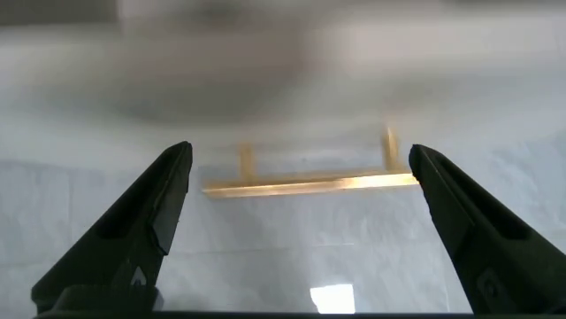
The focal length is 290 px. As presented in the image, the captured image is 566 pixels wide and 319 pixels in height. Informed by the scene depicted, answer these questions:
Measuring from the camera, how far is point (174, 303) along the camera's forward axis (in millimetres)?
626

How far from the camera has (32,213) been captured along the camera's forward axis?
0.662 metres

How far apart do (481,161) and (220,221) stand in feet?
1.963

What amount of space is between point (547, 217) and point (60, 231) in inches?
42.74

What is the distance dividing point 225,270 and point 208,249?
2.35 inches

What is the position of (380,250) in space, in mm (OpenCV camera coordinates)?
(215, 199, 615)

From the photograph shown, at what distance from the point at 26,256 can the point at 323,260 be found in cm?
67.5

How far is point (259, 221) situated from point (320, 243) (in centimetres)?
14.1

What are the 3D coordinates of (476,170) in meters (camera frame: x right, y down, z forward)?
(0.434, 0.029, 0.631)

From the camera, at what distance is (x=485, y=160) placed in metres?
0.634

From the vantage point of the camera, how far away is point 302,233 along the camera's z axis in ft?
2.061

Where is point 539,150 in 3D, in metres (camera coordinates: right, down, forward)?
(0.577, -0.016, 0.633)

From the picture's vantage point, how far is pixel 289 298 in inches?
23.88

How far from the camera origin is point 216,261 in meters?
0.637

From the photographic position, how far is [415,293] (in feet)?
1.952

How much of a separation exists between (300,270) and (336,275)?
78 mm

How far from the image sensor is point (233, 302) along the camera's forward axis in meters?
0.614

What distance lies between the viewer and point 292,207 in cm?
63.7
